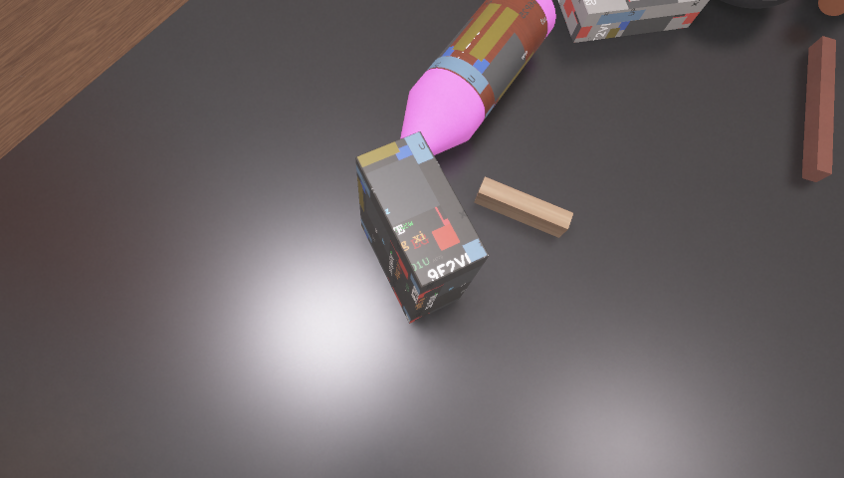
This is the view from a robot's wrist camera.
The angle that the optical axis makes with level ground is 71°.
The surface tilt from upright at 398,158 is 90°.
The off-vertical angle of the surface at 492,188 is 90°.
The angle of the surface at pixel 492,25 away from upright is 81°.
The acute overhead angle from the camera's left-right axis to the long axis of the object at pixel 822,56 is 73°.
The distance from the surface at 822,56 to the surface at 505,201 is 0.380 meters.
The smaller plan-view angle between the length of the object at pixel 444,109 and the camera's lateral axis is 56°.
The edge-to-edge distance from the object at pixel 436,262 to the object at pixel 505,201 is 0.054 meters.
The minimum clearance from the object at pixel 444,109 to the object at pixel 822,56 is 0.273 meters.
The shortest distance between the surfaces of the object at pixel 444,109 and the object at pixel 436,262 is 0.011 meters.
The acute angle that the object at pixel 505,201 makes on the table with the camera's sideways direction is 23°.
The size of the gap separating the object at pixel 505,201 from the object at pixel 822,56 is 0.245 meters.
